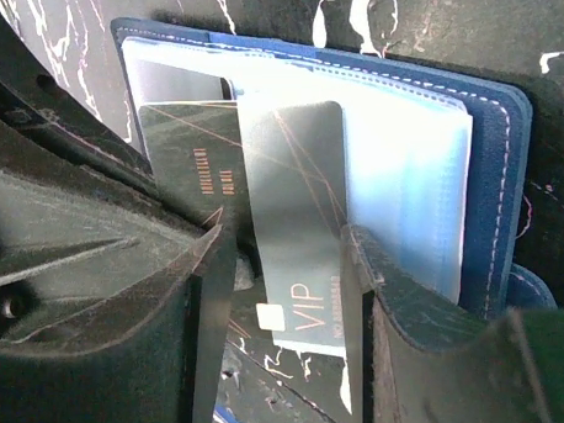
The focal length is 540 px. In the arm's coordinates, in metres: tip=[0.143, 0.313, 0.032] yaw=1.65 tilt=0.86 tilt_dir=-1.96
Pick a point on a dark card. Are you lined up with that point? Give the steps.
Dark card: pixel (294, 199)
Where the gripper would land if it went straight down: (307, 222)
Error right in the image ≈ -0.004 m
Error up in the image ≈ 0.006 m
Image right, in the arm's axes = (cos(yaw), sin(yaw)) = (cos(1.65), sin(1.65)) = (-0.079, 0.997)
Image up, in the arm's axes = (-sin(yaw), cos(yaw)) = (-0.997, -0.079)
Move = error right * image right + error up * image up = -0.004 * (-0.079, 0.997) + 0.006 * (-0.997, -0.079) = (-0.006, -0.004) m
New position = tip + move = (0.143, 0.313) + (-0.006, -0.004) = (0.137, 0.309) m
Length of the move = sqrt((-0.006)^2 + (-0.004)^2) = 0.007 m
Lined up (within 0.02 m)? 0.007 < 0.02, so yes
